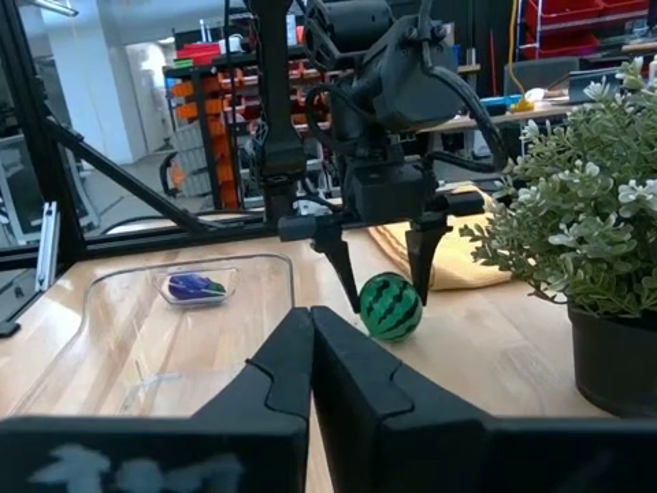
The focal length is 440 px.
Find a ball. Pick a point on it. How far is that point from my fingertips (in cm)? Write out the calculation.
Where the fingertips would meet: pixel (308, 322), depth ≈ 10.9 cm
Ball: pixel (389, 304), depth ≈ 39.3 cm
Ahead = object depth - fingertip depth = 39.3 - 10.9 = 28.4 cm
Right of the fingertips ≈ 10.0 cm
Down from the fingertips ≈ 3.2 cm
Total distance = √(ahead² + right² + down²) = √(28.4² + 10.0² + 3.2²) = 30.3 cm
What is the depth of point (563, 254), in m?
0.244
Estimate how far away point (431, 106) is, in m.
0.303
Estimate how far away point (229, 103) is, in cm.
215.5
